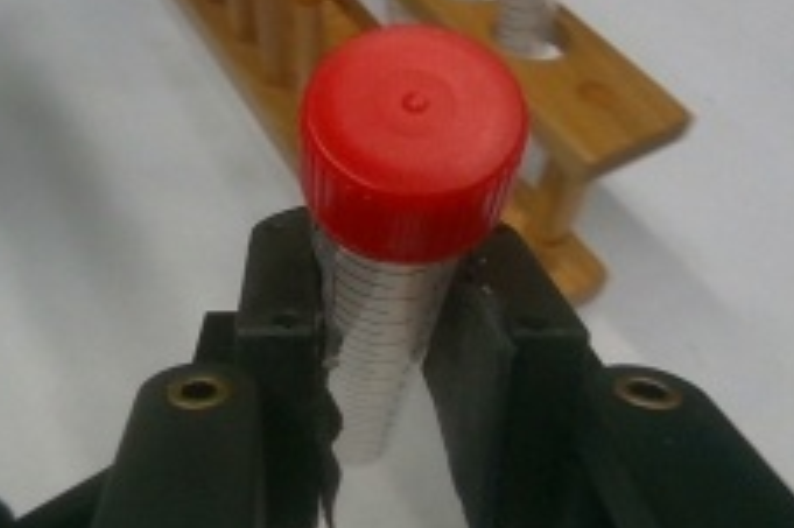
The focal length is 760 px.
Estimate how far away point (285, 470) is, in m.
0.077
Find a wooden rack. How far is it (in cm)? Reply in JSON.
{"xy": [271, 8], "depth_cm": 27.7}
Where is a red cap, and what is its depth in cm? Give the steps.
Pixel: (414, 103)
Opposite edges: (414, 26), (414, 260)
Span in pixels = 260 - 26 = 234 px
True span ~ 1.8 cm
Distance from the camera = focal length * true span / span in pixels = 760 * 1.8 / 234 = 5.8 cm
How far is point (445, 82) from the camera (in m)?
0.056
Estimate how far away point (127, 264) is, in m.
0.272
